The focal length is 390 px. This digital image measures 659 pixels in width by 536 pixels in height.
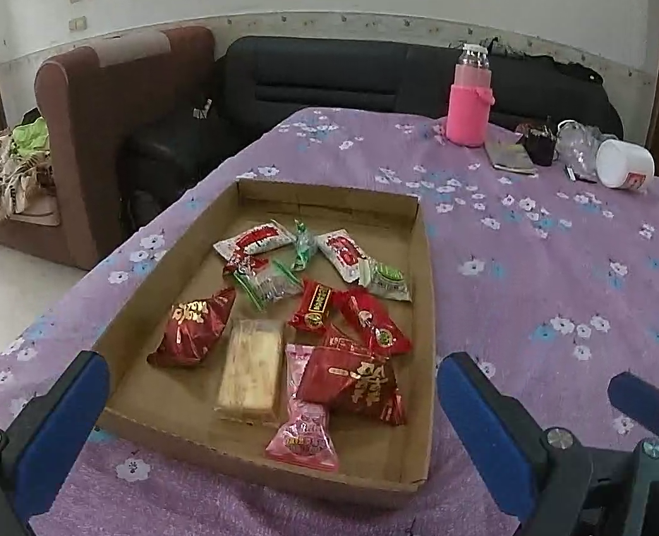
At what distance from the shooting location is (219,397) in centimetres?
22.4

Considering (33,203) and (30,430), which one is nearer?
(30,430)

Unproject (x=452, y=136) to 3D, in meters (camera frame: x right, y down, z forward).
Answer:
(0.233, -0.236, 0.668)

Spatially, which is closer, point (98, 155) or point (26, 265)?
point (98, 155)

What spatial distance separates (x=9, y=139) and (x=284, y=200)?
2368 mm

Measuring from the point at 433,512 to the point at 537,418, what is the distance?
0.347 ft

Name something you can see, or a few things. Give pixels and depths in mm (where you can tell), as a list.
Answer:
- shallow cardboard tray [152,322]: 274 mm
- pale wafer bar [250,369]: 243 mm
- dark pouch [541,145]: 611 mm
- small notebook [509,157]: 615 mm
- tipped white cup [626,164]
- pink packet [304,438]: 196 mm

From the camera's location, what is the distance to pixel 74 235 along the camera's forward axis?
131.1 cm

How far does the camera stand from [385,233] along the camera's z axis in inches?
16.03

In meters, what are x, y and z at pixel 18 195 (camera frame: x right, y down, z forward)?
(-1.297, -0.289, 1.230)

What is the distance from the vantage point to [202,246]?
35.2 centimetres

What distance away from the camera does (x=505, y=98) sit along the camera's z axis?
4.561 ft

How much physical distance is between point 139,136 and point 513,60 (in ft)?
5.252

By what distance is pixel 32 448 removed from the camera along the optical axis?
56 millimetres

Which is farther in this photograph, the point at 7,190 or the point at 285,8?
the point at 285,8

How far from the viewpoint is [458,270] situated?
0.365 meters

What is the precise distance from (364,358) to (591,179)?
2.049 feet

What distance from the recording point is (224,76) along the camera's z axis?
1.575 meters
